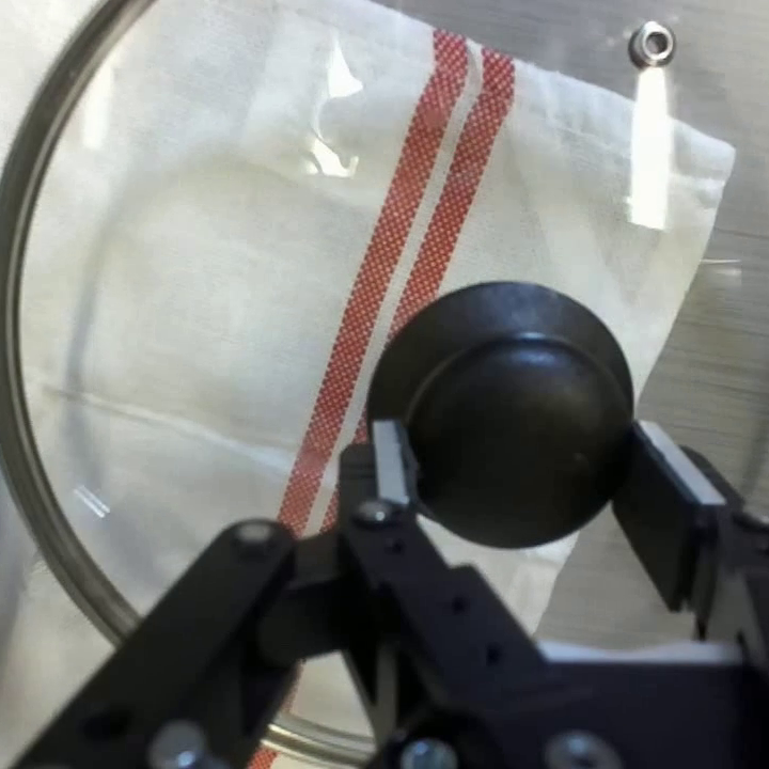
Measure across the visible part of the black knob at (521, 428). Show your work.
Real span: about 5.6 cm
Edge pixels: (439, 299), (583, 525)
Apparent span = sqrt((583 - 439)^2 + (525 - 299)^2) = 268 px
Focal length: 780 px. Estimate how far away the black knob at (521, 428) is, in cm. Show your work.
Distance = focal length * real span / apparent span = 780 * 5.6 / 268 = 16.3 cm
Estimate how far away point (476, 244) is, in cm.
22.4
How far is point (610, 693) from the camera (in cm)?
9.0
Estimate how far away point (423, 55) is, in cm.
21.1
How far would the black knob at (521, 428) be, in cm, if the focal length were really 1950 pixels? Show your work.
Distance = focal length * real span / apparent span = 1950 * 5.6 / 268 = 40.7 cm
